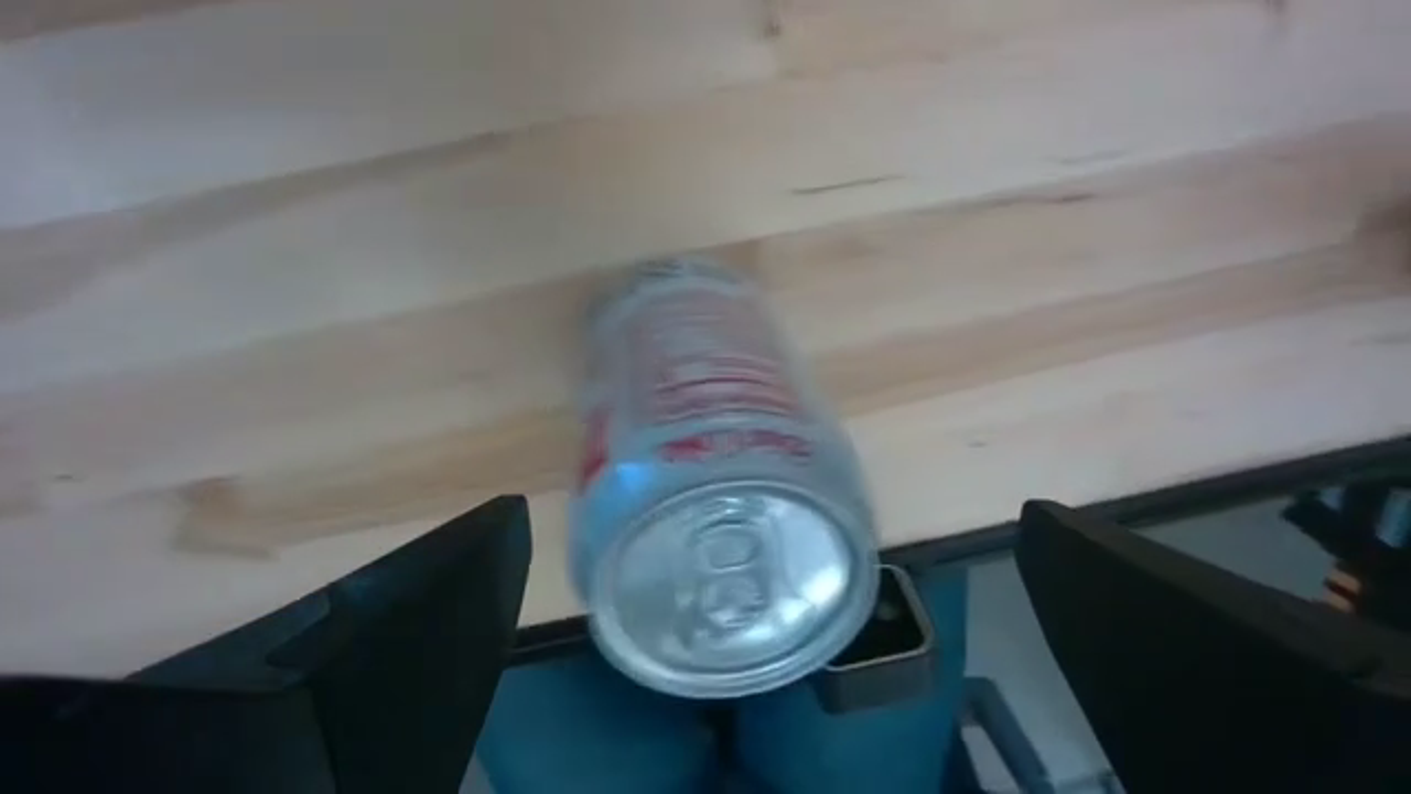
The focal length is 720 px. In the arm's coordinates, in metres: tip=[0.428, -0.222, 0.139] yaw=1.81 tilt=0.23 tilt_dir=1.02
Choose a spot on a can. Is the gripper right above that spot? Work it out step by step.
Can: pixel (722, 541)
Where the gripper would land: (723, 386)
Error right in the image ≈ -0.004 m
Error up in the image ≈ -0.023 m
Image right, in the arm's axes = (cos(yaw), sin(yaw)) = (cos(1.81), sin(1.81)) = (-0.237, 0.972)
Image up, in the arm's axes = (-sin(yaw), cos(yaw)) = (-0.972, -0.237)
Move = error right × image right + error up × image up = -0.004 × (-0.237, 0.972) + (-0.023) × (-0.972, -0.237) = (0.023, 0.002) m
New position = tip + move = (0.428, -0.222) + (0.023, 0.002) = (0.451, -0.220) m
Distance to move = √(0.023² + 0.002²) = 0.023 m
Lined up (within 0.02 m)? 0.023 ≥ 0.02, so no
